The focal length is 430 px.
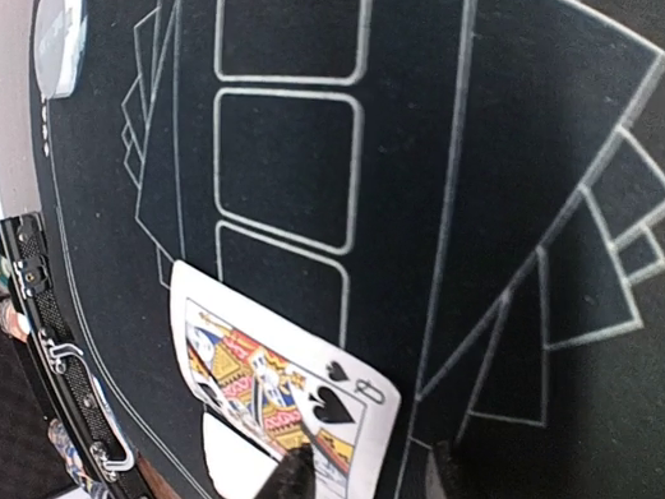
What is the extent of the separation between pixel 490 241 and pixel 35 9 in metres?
0.292

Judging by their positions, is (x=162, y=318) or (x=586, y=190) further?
(x=162, y=318)

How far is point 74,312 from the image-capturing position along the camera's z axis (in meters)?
0.236

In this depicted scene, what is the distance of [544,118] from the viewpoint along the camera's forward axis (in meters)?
0.058

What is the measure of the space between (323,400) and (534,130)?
84 mm

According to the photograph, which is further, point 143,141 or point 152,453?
point 152,453

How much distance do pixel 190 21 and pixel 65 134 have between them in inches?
5.02

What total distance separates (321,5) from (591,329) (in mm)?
80

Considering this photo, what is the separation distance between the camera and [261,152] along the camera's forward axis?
99 mm

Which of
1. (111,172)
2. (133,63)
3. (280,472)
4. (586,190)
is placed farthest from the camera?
(111,172)

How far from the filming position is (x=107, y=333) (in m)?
0.209

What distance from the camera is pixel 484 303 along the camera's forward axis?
74mm

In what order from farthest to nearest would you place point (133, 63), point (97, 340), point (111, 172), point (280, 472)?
1. point (97, 340)
2. point (111, 172)
3. point (133, 63)
4. point (280, 472)

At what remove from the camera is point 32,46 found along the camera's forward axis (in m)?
0.207

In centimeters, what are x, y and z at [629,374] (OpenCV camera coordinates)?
(5.0, 2.2, 5.9)

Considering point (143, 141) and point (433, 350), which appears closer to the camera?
point (433, 350)

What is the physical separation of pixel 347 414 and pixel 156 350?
10.5 centimetres

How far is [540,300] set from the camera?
0.219 ft

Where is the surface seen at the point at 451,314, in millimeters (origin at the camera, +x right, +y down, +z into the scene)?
(22, 12, 79)

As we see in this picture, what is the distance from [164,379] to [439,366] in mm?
139

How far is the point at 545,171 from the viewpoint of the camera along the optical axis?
6.1 centimetres

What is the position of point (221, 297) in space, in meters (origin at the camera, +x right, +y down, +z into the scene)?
(-0.033, 0.014, 0.126)

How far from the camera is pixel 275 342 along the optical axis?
11.5 centimetres
